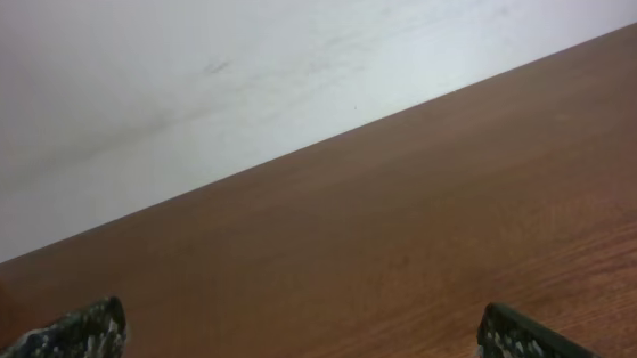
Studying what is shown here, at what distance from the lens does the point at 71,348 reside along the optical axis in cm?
7.0

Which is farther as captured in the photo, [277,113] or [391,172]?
[277,113]

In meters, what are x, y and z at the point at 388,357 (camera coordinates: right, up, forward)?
(0.050, -0.129, 0.265)

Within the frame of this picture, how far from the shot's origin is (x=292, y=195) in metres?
0.512

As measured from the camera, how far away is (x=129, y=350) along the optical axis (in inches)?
13.87

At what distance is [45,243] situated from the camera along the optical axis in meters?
0.640

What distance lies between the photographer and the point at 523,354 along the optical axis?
79mm

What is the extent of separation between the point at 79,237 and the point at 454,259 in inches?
24.05

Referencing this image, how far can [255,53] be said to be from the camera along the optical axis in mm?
558

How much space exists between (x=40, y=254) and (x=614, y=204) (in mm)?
796

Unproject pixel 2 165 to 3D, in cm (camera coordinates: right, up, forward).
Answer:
(-50.2, 2.1, 57.1)

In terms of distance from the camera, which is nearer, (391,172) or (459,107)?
(391,172)

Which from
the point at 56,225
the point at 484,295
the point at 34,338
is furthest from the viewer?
the point at 56,225

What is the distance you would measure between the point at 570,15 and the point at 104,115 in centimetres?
75.8

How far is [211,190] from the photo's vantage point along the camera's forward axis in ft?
2.001

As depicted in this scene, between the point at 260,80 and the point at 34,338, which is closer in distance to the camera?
the point at 34,338

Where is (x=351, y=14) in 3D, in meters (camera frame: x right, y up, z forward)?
(0.049, 0.245, 0.555)

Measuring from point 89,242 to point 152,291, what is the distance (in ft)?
0.825

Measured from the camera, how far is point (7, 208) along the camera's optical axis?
1.972 feet

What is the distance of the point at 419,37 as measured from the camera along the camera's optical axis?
0.586 meters

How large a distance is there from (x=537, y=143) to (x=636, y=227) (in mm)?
161

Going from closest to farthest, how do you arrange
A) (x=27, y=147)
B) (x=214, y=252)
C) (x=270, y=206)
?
(x=214, y=252) → (x=270, y=206) → (x=27, y=147)

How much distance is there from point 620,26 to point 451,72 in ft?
0.967
